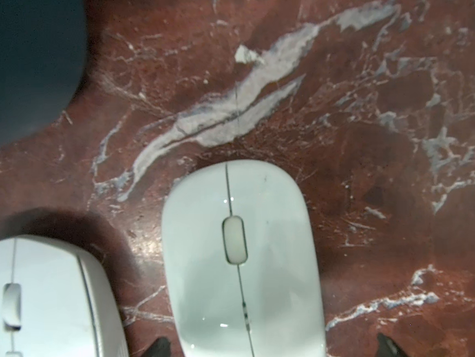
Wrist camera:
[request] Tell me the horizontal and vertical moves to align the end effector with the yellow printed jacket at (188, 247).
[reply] Not in the image.
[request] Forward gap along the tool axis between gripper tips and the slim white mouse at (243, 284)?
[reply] 1.4 centimeters.
